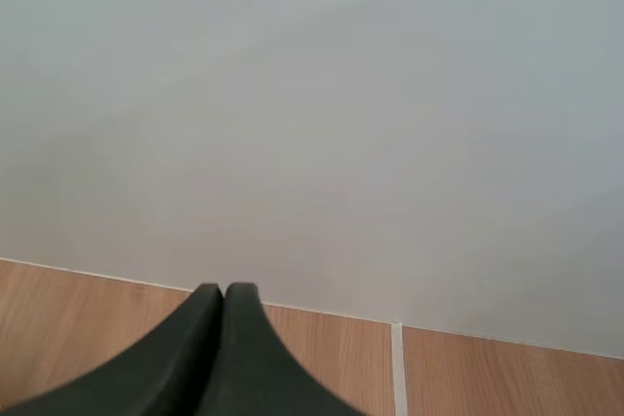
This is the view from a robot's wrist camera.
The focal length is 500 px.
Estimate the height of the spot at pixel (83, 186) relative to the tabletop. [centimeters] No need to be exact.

about 14 centimetres

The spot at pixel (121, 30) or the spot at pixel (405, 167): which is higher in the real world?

the spot at pixel (121, 30)

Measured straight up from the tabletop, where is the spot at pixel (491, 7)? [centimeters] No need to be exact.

about 36 centimetres

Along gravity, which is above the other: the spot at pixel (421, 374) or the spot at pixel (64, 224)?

the spot at pixel (64, 224)

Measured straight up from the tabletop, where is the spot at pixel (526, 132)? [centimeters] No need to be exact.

about 28 centimetres

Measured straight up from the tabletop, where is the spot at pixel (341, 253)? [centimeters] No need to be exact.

about 11 centimetres

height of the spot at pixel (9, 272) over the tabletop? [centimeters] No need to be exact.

about 0 centimetres

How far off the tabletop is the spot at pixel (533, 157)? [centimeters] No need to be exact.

about 25 centimetres

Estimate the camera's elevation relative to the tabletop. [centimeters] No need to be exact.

about 47 centimetres

